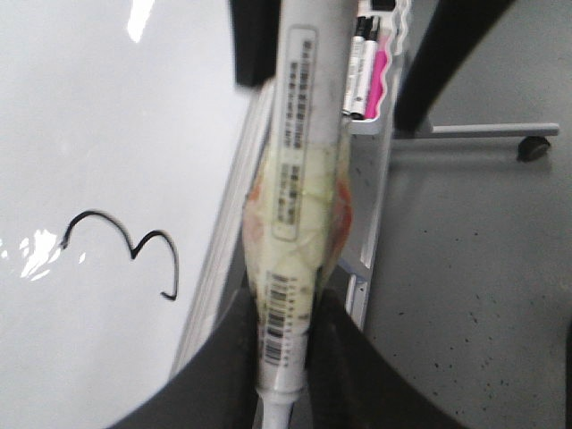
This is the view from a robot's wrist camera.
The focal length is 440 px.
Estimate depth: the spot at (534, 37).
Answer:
Close to 47.4 in.
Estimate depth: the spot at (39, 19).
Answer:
Close to 10.7 in.
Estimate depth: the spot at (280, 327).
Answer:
Close to 4.0 in.
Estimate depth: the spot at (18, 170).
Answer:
Close to 9.9 in.
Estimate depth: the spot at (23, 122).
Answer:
Close to 10.2 in.
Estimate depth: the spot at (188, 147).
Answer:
Close to 12.0 in.
